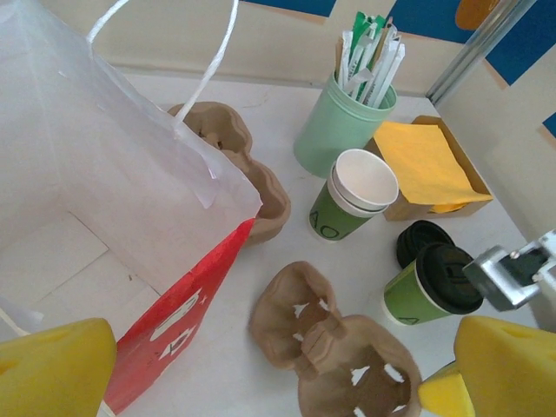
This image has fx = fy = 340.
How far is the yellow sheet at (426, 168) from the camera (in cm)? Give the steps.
Real span ≈ 20.3 cm
Edges: (391, 121), (457, 208)
Span in pixels = √((457 - 391)² + (208 - 121)²) = 109 px
Depth = focal length · real span / span in pixels = 340 · 20.3 / 109 = 63.3 cm
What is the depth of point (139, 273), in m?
0.387
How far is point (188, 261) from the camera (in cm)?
29.3
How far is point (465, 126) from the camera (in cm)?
84.6
